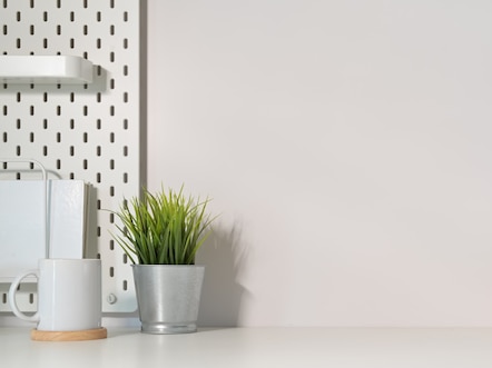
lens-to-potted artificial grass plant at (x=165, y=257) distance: 5.8 feet.
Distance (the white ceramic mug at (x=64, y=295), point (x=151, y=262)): 0.5 feet.
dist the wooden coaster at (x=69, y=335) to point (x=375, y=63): 2.0 feet.
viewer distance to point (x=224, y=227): 6.3 feet.
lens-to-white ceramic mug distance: 5.6 feet.
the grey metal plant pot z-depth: 5.8 feet.
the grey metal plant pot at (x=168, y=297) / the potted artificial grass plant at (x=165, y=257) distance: 0.2 feet.
